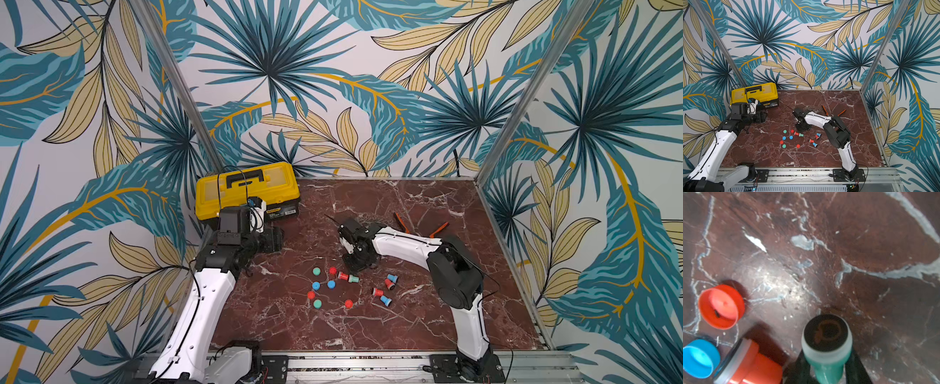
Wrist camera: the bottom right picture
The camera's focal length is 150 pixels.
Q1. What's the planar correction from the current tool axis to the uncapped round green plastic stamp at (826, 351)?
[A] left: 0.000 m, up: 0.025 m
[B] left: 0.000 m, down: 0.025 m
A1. A

